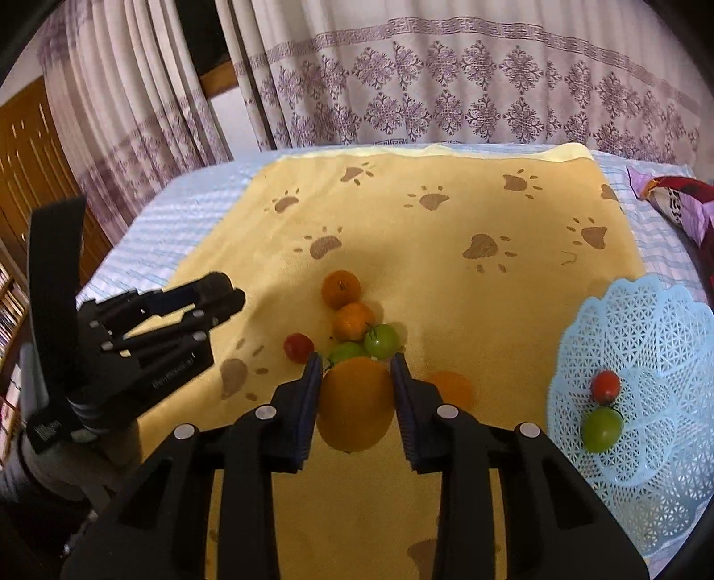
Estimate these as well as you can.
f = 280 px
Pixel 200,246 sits 419 mm from the camera.
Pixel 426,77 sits 540 mm from the camera.
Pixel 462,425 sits 71 mm from the camera.
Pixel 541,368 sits 174 mm from the camera.
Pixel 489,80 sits 497 mm from the camera.
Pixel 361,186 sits 407 mm from the camera.
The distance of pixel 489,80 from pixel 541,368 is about 730 mm.
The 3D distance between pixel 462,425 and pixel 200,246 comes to 476 mm.
